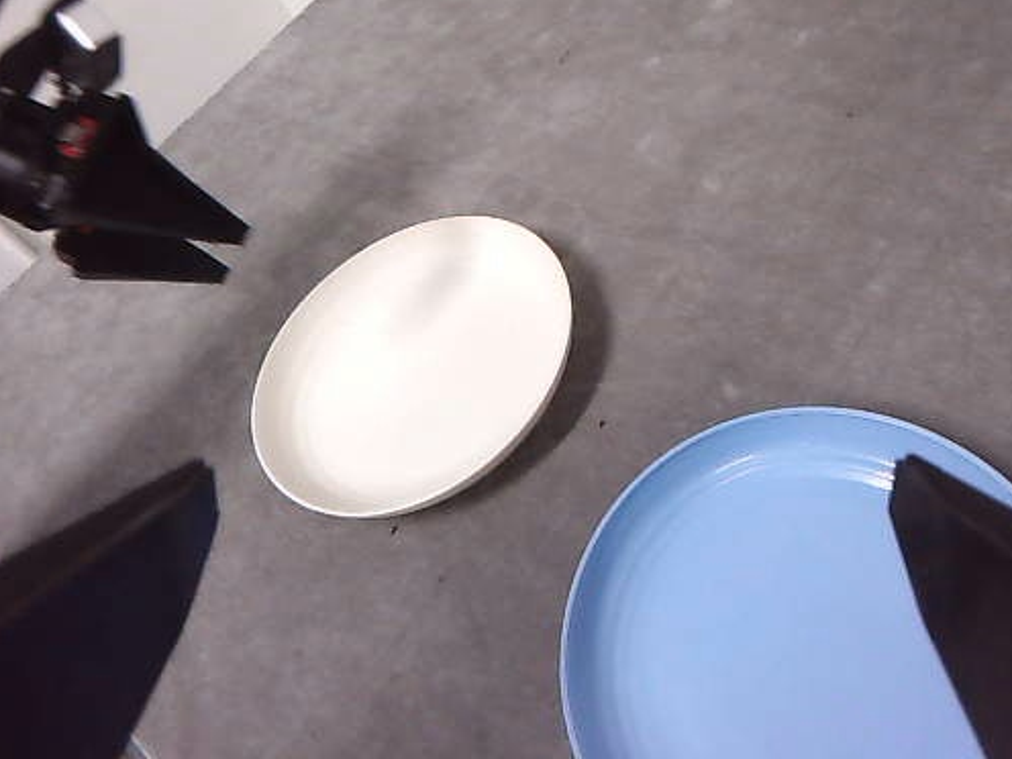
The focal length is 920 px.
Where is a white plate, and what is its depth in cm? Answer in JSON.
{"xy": [417, 362], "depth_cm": 54.5}
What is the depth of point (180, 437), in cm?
58.2
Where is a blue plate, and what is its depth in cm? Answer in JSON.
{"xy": [743, 621], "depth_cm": 38.1}
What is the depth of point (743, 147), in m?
0.560
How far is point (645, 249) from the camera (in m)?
0.537
